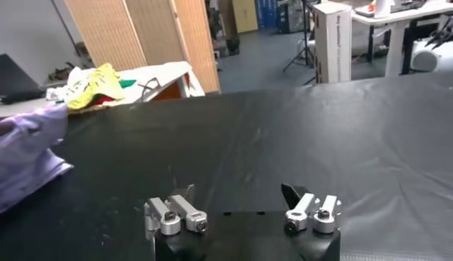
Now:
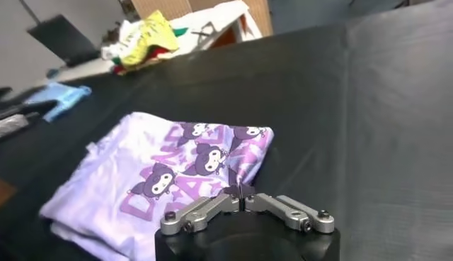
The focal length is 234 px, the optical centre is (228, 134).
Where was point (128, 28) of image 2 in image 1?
[77, 75]
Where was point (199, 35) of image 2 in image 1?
[144, 88]
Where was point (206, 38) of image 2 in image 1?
[150, 91]
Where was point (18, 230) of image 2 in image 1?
out of view
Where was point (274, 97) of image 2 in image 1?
[186, 143]
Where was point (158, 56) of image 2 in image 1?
[103, 103]
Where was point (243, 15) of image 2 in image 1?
[187, 74]
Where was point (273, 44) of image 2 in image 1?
[197, 103]
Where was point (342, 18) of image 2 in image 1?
[278, 81]
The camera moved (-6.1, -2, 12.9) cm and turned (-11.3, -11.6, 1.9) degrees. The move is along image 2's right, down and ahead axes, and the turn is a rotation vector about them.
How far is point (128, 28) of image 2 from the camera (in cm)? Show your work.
In image 1: (77, 75)
Lens distortion: small
Corrected for the turn = (77, 75) rotated by (11.3, 11.6, -1.9) degrees = (127, 36)
Parallax in y = 36 - 28 = 8 px, too small to triangulate
Estimated depth ≈ 115.4 cm
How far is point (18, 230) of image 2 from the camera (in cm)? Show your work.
In image 1: out of view, so can't triangulate
Estimated depth ≈ 34.5 cm
